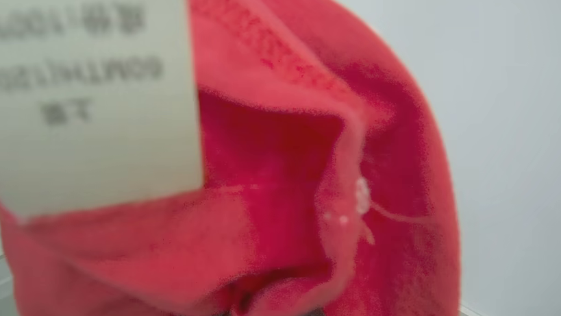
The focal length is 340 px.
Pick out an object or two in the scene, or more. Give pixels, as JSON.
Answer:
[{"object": "white care label", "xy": [61, 64]}]

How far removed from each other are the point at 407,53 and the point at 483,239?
32.8 centimetres

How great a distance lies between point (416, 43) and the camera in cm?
54.7

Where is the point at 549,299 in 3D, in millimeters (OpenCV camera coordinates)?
(415, 218, 502)

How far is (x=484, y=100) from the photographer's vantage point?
1.637 ft

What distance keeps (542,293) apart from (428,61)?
0.401 meters

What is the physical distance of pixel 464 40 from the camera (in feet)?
1.632

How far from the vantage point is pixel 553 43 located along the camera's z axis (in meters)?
0.425

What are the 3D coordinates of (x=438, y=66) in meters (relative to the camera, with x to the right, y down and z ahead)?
(0.235, -0.137, 0.533)

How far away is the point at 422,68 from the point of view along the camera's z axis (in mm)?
551

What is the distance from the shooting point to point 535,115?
45.8 cm

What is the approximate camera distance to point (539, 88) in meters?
0.448

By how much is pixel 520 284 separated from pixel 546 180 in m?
0.184

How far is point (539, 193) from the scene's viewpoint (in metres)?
0.478

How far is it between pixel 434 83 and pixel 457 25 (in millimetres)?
84
